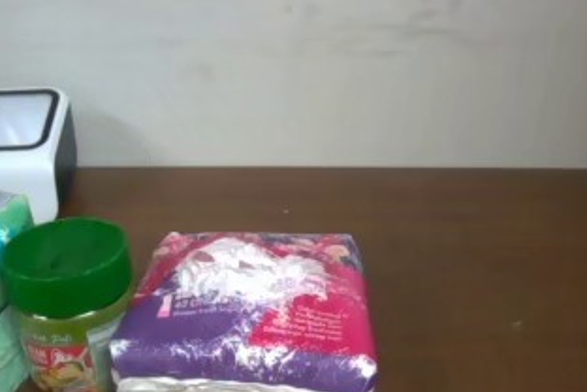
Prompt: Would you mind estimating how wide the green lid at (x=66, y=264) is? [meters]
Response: About 0.062 m.

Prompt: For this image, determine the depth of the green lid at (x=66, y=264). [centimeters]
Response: About 31.0 cm.

